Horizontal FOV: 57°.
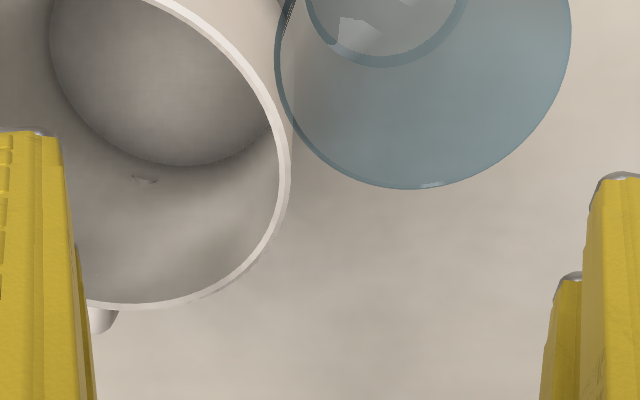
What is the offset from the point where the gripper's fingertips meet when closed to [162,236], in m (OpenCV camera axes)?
(-0.058, 0.007, 0.061)

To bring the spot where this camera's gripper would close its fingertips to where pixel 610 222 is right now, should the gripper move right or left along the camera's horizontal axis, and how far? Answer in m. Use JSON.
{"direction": "right", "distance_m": 0.056}

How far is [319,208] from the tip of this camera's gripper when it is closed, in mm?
122

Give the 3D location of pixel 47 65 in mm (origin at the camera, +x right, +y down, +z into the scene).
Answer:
(-103, -51, 221)

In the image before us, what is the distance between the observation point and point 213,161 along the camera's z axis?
24.9cm

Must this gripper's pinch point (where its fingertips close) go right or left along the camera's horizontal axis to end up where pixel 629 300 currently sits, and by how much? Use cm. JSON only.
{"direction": "right", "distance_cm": 4.9}

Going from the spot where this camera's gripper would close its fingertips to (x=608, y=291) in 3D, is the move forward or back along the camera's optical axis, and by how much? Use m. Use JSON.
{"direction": "back", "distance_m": 0.048}

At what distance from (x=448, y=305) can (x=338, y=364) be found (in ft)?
0.231

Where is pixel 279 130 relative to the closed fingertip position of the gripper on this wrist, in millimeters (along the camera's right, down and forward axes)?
(-12, -24, 1)

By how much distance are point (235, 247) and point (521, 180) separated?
0.465 ft

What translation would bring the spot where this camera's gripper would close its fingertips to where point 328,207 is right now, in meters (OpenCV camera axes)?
(0.002, -0.003, 0.121)

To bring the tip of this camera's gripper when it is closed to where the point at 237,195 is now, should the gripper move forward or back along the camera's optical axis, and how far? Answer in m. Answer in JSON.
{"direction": "forward", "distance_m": 0.066}

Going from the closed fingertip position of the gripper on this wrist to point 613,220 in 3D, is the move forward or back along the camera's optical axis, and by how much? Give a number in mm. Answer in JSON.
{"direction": "back", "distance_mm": 28}

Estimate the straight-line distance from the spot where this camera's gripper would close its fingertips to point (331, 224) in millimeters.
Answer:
127

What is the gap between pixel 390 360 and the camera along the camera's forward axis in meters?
0.322

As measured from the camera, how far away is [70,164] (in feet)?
0.715

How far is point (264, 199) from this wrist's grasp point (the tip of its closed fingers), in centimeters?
4.5

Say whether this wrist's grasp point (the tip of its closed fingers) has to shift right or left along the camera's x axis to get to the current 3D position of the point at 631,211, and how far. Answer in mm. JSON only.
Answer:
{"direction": "right", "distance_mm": 62}

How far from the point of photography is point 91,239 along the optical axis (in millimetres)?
199

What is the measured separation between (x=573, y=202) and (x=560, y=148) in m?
0.030
